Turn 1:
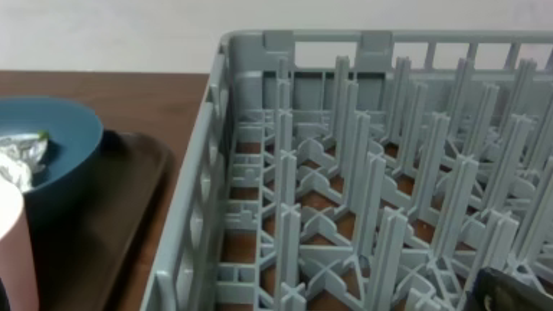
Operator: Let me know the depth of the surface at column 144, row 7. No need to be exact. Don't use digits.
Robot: Twenty-two inches
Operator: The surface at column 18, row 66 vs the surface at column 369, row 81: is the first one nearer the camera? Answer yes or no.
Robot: No
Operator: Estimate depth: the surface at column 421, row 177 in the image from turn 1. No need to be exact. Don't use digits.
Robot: Fourteen inches
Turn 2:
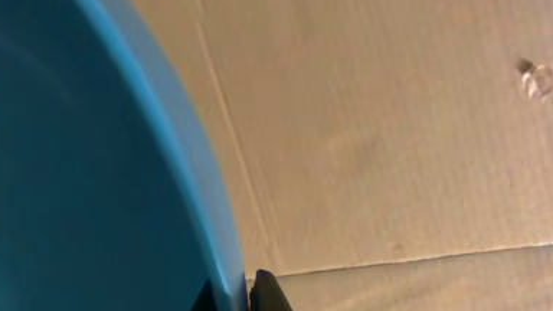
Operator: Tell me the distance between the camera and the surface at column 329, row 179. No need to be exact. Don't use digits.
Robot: Fourteen inches
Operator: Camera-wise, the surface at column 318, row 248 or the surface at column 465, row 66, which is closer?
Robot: The surface at column 465, row 66
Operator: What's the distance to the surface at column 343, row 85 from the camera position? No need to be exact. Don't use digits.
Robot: Thirteen inches
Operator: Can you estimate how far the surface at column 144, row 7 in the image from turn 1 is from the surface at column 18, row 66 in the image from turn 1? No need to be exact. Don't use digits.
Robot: Eight inches
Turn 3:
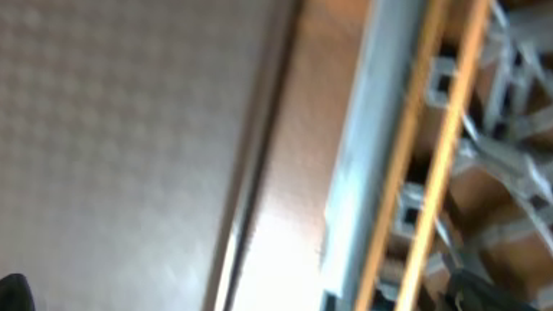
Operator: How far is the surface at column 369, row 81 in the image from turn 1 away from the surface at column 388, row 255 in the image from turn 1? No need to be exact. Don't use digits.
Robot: Ten inches
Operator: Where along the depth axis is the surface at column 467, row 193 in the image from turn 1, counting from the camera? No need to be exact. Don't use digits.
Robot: Twelve inches
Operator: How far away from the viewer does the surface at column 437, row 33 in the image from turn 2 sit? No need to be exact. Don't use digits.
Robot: Twelve inches
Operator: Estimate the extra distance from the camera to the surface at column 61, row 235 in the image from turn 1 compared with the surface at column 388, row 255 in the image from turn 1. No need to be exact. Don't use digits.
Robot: Four inches
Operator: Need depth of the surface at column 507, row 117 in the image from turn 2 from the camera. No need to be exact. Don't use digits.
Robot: Twelve inches
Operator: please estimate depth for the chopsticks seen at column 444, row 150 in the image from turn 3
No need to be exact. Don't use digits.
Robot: Nine inches
